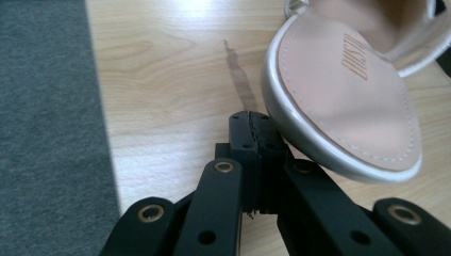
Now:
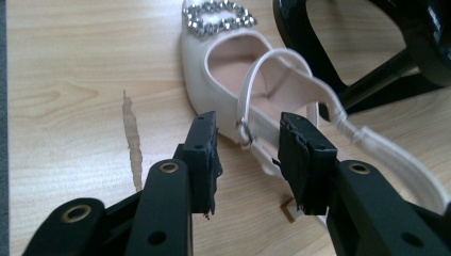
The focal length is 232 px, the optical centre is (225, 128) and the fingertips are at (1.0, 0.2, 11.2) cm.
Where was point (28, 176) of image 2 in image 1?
[132, 145]
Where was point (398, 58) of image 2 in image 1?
out of view
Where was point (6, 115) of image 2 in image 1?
[95, 69]
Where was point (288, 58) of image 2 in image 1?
out of view
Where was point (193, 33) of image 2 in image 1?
out of view
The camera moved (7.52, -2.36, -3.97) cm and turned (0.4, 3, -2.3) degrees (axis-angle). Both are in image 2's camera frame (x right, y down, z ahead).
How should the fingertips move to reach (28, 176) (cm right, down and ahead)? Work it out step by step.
Same point in image 1: (132, 145)
Lens distortion: small
Corrected for the turn = (132, 145) rotated by (-0.4, -3, 2.3) degrees = (117, 143)
Disparity in x = 117 - 28 = 89 px
Pixels from centre = 117 - 225 = -108 px
Depth = (focal length · move right - pixels from centre · move ahead) / disparity = (232 · 7.52 - (-108) · (-3.97)) / 89 = (1744.64 - 428.76) / 89 = 1315.88 / 89 = 14.8 cm
Right of the camera ≈ -12.8 cm
Down from the camera ≈ 3.1 cm
Offset = (right, down, depth) - fingertips = (-12.8, 3.1, 14.8) - (1.0, 0.2, 11.2) = (-13.8, 2.9, 3.6) cm
Between the fingers? no
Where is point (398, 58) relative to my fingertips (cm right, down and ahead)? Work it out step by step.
Same point in image 1: out of view, so can't triangulate
Estimated depth ≈ 16.9 cm
Right of the camera = (x - centre x) · depth / focal length = (398 - 225) · 16.9 / 232 = 12.6 cm
Down from the camera = (y - centre y) · depth / focal length = (58 - 128) · 16.9 / 232 = -5.1 cm
Offset = (right, down, depth) - fingertips = (12.6, -5.1, 16.9) - (1.0, 0.2, 11.2) = (11.6, -5.3, 5.7) cm
Between the fingers? no
